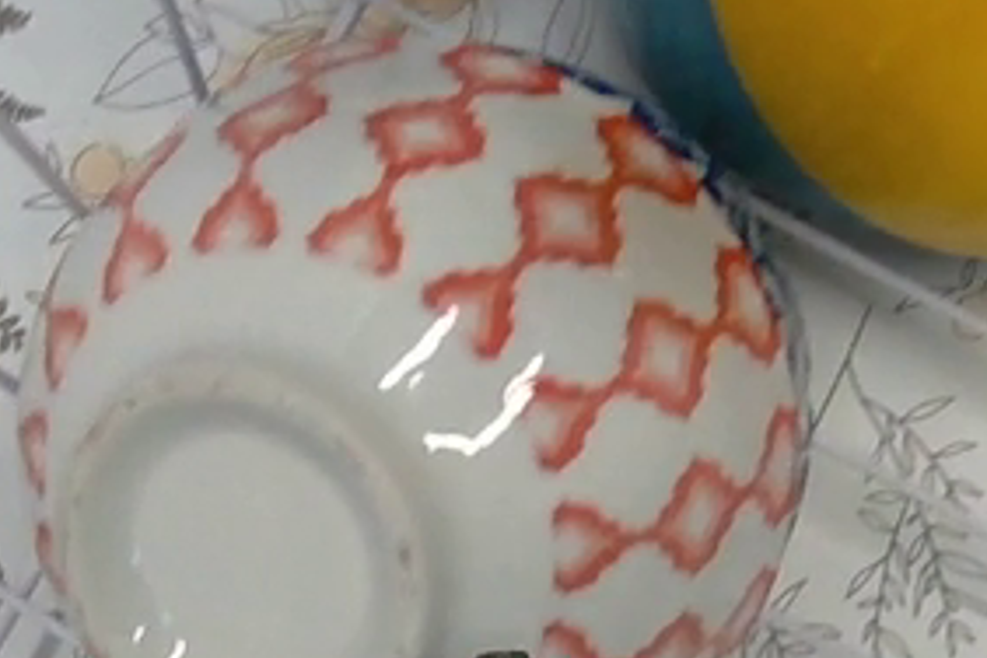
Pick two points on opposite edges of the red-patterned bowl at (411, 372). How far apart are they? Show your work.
Actual span: about 10.5 cm
Opposite edges: (25, 472), (791, 344)
Span in the image = sqrt((791 - 25)^2 + (472 - 344)^2) = 777 px
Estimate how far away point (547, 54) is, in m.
0.26
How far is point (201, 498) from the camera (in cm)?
16.2
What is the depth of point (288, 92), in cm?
17.7
